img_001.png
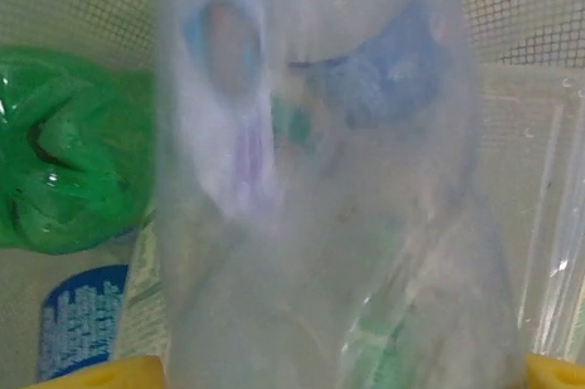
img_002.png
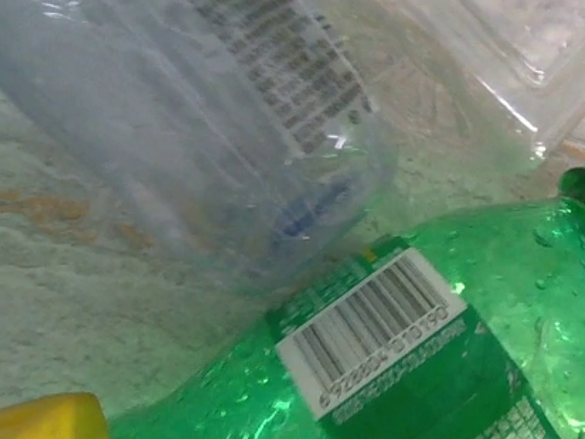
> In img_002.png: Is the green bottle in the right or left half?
right
